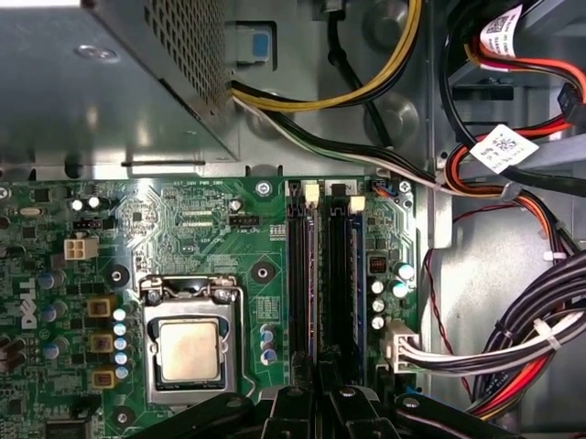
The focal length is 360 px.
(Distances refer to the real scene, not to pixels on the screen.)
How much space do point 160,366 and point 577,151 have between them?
0.193m

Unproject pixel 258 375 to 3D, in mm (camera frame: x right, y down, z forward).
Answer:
(-17, 79, 189)

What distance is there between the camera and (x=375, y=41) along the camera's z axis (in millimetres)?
196

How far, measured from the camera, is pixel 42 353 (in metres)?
0.187

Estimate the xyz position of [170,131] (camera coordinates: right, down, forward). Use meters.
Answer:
(-0.038, -0.030, 0.115)

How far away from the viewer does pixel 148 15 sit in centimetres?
6.3

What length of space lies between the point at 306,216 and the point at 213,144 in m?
0.054

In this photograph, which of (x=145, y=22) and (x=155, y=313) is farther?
(x=155, y=313)

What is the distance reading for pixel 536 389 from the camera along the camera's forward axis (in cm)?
21.3

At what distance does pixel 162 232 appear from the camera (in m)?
0.186

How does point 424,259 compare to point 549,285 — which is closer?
point 549,285

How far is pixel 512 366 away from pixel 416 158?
11.0cm

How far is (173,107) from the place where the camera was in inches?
3.46

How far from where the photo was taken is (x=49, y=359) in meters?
0.187

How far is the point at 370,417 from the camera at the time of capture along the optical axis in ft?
0.283

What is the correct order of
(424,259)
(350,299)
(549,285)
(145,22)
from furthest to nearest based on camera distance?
(424,259) > (350,299) > (549,285) > (145,22)

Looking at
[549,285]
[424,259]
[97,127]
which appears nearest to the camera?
[97,127]

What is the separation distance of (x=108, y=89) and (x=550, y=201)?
0.738 feet

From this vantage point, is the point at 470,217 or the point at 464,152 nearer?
the point at 464,152

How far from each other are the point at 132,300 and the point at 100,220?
4.4cm

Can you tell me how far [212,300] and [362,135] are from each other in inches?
4.63

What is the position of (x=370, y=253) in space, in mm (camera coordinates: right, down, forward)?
(40, 15, 186)

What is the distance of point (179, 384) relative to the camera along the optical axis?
0.609ft
